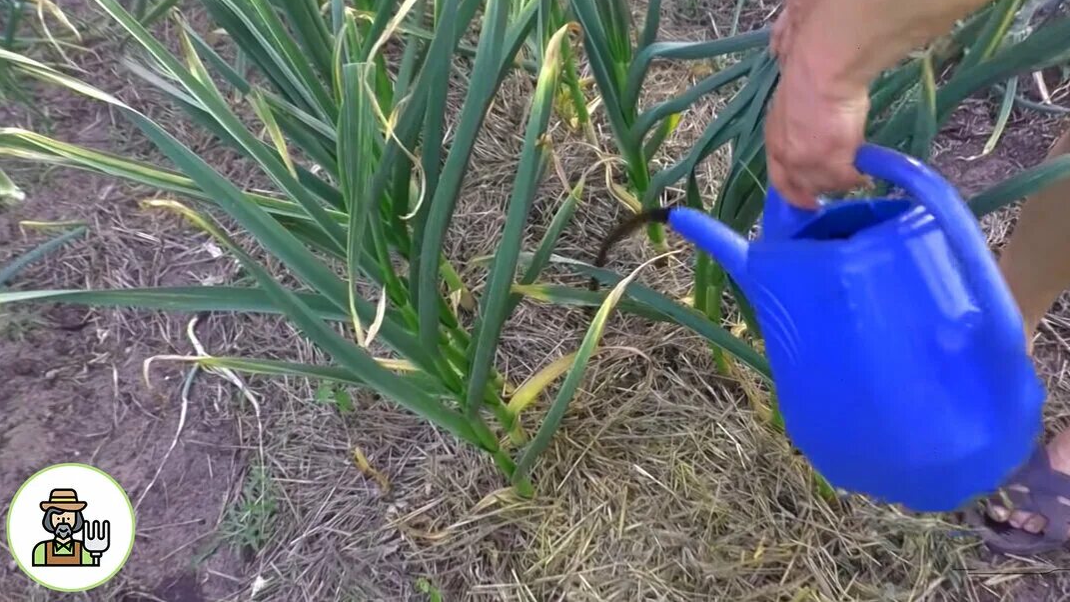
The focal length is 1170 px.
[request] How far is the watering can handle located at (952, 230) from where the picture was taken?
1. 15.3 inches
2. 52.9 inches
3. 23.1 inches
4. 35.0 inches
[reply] 4
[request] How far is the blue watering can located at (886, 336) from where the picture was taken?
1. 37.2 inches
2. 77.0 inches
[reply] 1
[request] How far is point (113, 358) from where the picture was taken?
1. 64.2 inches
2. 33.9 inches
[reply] 1
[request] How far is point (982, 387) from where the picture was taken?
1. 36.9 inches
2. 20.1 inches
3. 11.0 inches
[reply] 1
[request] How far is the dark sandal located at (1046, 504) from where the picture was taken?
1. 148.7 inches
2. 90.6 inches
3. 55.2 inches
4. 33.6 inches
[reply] 3
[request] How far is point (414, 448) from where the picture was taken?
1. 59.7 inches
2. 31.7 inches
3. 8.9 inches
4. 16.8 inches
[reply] 1
